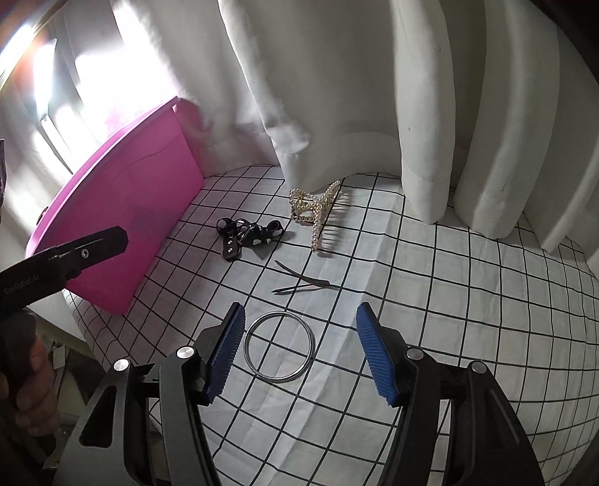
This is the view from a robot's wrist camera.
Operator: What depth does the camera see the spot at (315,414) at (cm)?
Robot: I'd say 17.1 cm.
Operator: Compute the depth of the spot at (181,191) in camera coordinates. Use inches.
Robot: It's roughly 14.1 in from the lens.
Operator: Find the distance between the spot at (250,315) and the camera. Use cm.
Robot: About 24.2 cm.
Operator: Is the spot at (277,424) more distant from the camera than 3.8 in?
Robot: yep
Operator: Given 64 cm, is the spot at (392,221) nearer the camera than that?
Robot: yep
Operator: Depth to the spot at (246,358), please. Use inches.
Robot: Estimated at 8.4 in.
